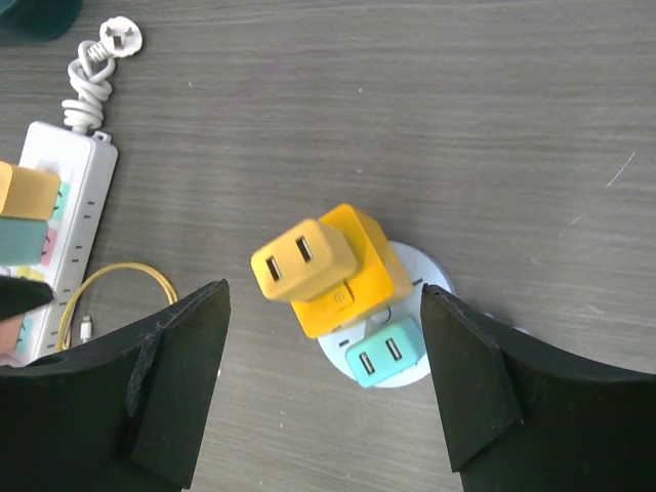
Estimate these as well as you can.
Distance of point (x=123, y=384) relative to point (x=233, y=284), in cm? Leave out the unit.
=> 26.8
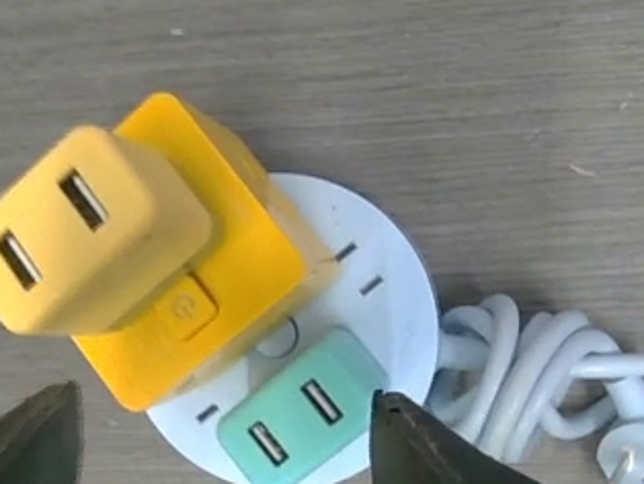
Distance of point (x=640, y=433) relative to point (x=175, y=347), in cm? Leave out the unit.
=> 15.1
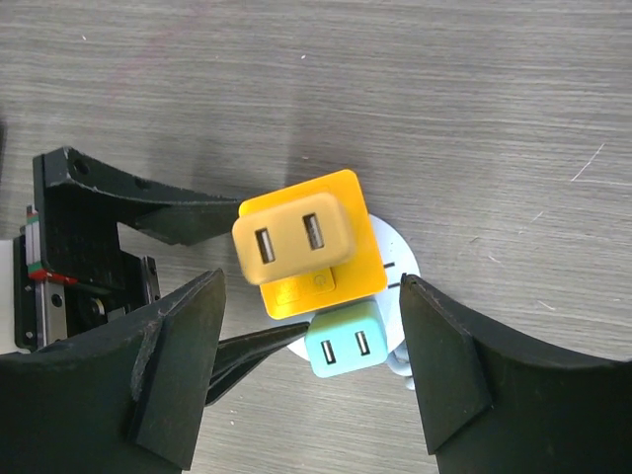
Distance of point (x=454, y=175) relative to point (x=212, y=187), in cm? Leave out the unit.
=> 16.5
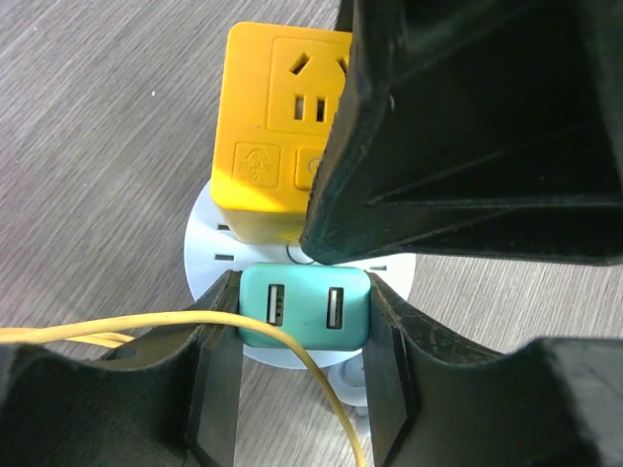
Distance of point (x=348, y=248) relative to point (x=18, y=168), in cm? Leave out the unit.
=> 16.5
